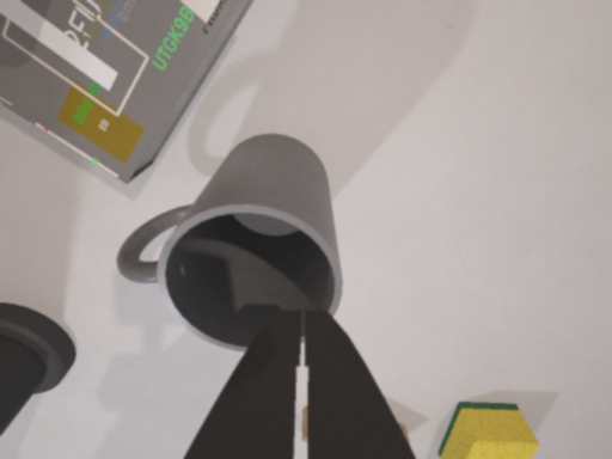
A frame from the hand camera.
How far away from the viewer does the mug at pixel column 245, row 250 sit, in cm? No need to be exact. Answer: Roughly 21 centimetres
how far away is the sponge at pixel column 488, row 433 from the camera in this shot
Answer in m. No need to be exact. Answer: Roughly 0.30 metres
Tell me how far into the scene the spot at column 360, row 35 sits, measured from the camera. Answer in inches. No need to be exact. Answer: Roughly 7 inches
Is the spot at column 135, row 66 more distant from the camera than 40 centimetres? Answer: No
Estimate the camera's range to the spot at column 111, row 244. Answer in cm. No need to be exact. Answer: Roughly 24 centimetres
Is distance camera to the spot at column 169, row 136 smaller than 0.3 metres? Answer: Yes
